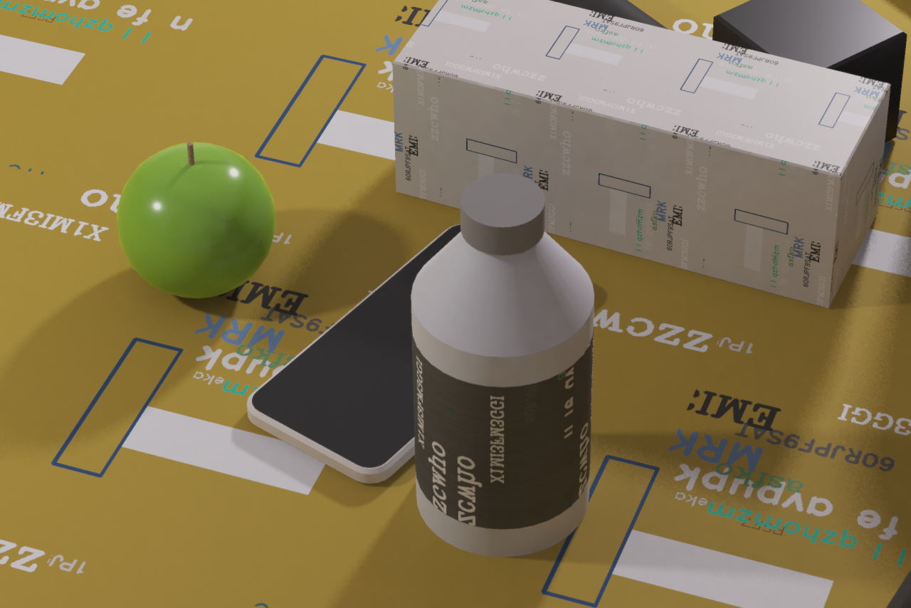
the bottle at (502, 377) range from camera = 1.11 m
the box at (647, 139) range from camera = 1.26 m
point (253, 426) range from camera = 1.23 m
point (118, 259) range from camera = 1.30 m
